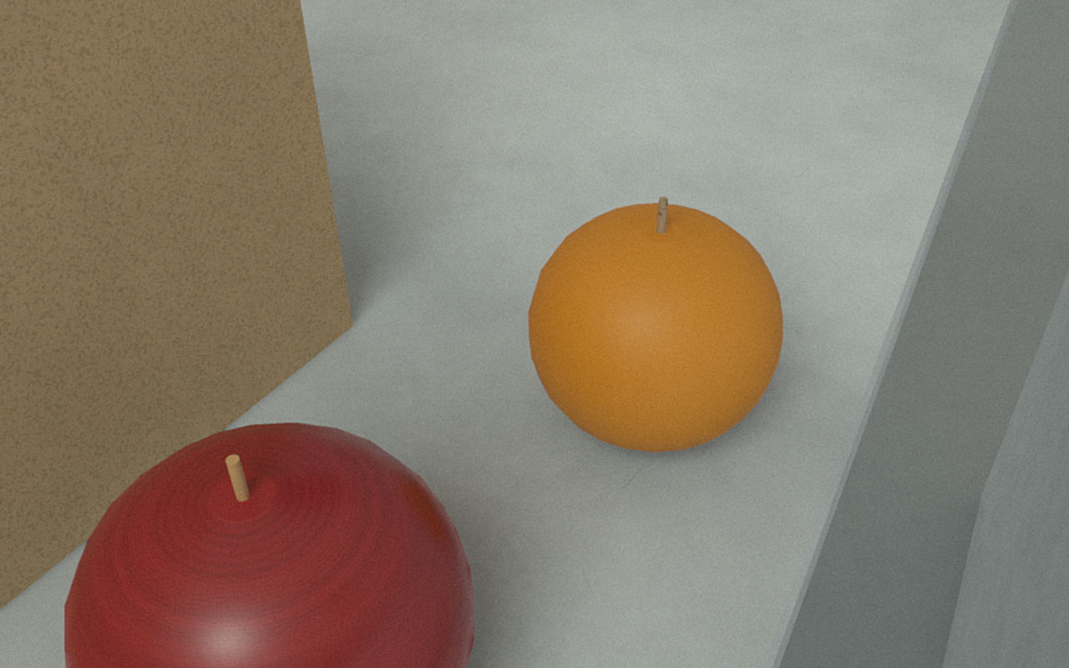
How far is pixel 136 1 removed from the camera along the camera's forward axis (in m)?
0.245

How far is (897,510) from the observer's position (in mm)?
1510

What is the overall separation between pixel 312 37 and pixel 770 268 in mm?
278

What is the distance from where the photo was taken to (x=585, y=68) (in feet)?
1.659

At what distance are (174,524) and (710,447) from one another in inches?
6.60

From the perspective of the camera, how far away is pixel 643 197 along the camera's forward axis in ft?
1.380

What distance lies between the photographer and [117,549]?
0.661ft

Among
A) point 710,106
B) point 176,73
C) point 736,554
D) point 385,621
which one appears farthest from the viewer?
point 710,106

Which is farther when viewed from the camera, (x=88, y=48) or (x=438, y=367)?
(x=438, y=367)

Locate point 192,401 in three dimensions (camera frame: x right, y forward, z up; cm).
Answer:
(-9.9, 30.9, -1.9)

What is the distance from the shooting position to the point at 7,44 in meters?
0.223

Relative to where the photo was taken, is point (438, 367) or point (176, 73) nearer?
point (176, 73)

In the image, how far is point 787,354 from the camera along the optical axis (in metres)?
0.348

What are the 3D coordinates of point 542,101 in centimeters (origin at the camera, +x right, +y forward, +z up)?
(0.4, 48.2, 10.5)

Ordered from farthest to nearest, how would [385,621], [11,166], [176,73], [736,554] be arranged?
[736,554], [176,73], [11,166], [385,621]

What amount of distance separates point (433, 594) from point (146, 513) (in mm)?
57

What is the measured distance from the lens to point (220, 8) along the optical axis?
0.873 feet

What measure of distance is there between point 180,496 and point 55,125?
0.094 m

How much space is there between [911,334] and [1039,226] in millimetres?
452

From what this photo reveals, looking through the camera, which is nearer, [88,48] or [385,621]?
[385,621]

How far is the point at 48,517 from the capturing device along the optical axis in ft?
0.914

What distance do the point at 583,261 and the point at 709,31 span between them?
0.958 ft

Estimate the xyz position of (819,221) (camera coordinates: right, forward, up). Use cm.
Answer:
(10.9, 40.6, 4.3)
